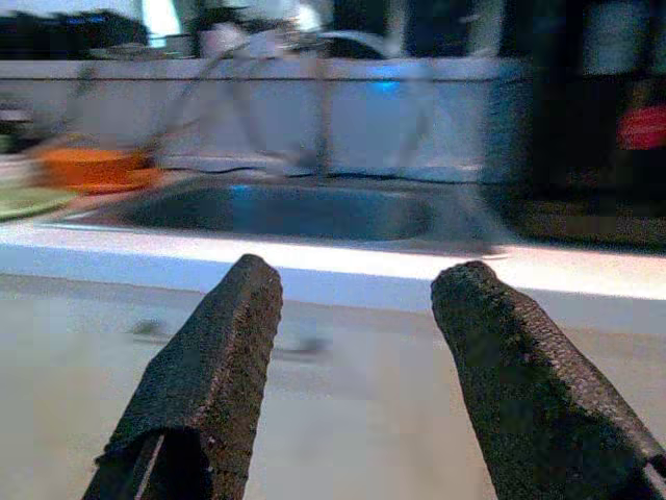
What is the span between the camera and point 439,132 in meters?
0.80

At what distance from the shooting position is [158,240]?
0.44 metres

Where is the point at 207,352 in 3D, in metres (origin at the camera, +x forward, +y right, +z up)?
(0.066, -0.020, -0.017)

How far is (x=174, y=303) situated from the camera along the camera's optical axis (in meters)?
0.40

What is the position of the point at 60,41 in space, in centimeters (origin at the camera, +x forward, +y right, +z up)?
(92.2, -60.5, 45.5)

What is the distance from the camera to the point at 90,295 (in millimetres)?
422

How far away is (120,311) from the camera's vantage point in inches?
16.65

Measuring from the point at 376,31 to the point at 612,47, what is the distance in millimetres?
482

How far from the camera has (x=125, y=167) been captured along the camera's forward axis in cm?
71.4

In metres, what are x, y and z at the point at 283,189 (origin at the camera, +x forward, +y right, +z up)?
(0.769, -0.091, 0.104)

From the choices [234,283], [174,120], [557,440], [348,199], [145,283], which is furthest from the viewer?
[174,120]

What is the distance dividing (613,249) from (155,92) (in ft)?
2.81

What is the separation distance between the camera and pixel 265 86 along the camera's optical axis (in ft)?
2.70

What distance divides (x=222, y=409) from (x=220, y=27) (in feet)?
3.02

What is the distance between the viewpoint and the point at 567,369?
6.3cm

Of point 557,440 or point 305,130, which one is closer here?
point 557,440

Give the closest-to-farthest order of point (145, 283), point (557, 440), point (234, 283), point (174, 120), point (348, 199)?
point (557, 440) < point (234, 283) < point (145, 283) < point (348, 199) < point (174, 120)

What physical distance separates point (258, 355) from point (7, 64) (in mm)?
1146

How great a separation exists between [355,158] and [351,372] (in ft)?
1.77

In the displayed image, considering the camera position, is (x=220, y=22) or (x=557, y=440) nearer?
(x=557, y=440)

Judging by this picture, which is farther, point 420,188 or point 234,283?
point 420,188

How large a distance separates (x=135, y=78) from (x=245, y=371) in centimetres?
95.4

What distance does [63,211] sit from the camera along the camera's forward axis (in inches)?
21.55
